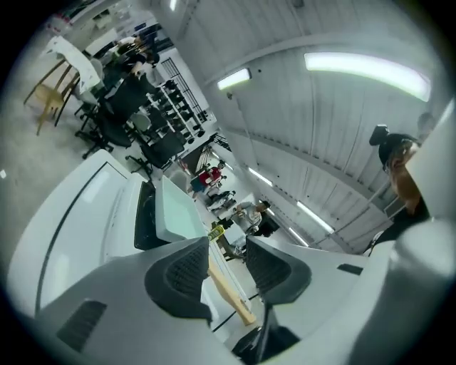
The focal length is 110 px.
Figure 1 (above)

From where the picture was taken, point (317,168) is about one hundred seventy-nine centimetres away.
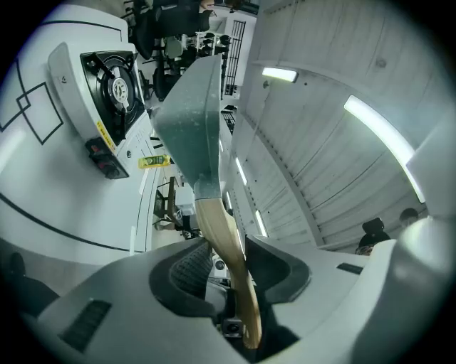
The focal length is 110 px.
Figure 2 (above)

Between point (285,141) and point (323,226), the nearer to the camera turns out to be point (323,226).
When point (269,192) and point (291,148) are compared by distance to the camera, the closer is point (291,148).
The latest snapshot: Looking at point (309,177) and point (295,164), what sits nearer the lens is point (309,177).
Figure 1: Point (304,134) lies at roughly one hundred seventy-five centimetres from the camera.
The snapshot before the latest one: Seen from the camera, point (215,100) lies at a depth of three hundred twenty-three centimetres.
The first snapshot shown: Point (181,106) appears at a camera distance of two hundred sixty-six centimetres.
